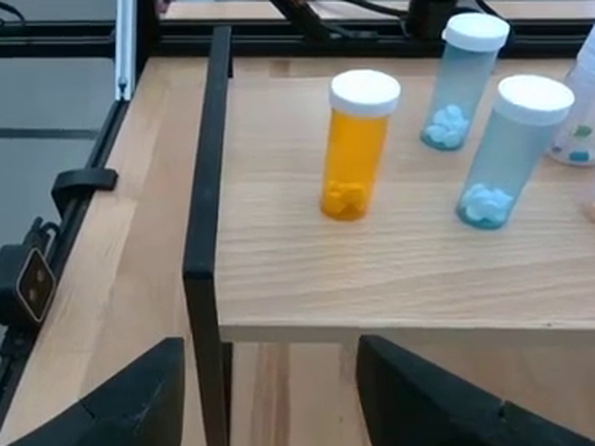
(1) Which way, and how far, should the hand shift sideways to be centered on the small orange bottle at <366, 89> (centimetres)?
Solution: That's 4.5 cm right.
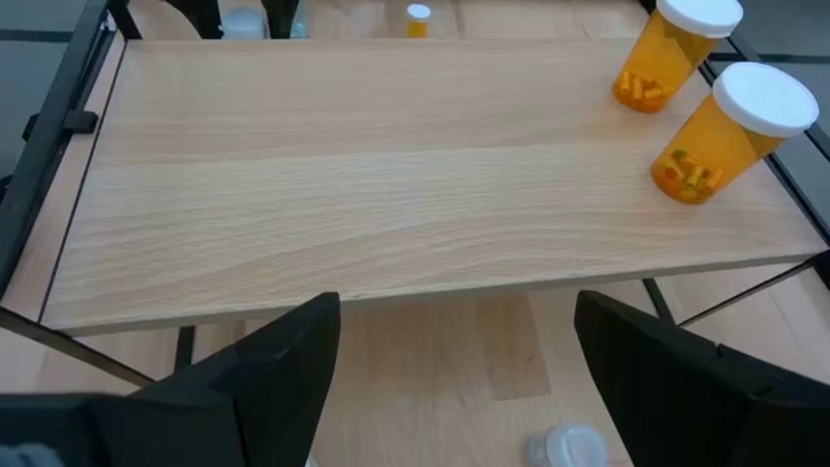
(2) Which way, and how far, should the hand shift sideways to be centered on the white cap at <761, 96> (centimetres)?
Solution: That's 14.8 cm right.
